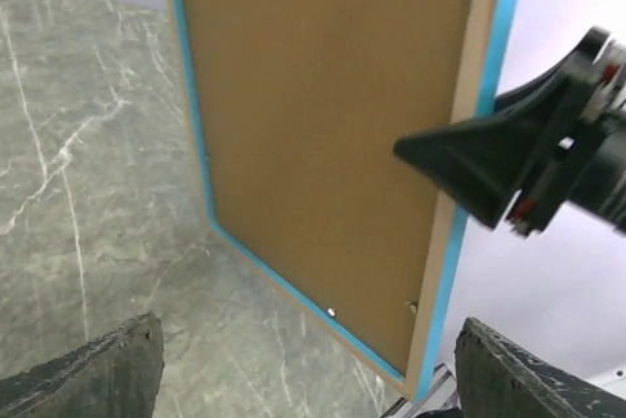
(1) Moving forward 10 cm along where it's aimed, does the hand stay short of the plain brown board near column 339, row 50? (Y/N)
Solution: Y.
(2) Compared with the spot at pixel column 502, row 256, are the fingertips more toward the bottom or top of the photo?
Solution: Bottom.
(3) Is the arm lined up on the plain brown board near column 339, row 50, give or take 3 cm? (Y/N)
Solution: N.
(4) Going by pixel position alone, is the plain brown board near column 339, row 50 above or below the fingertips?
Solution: Above.
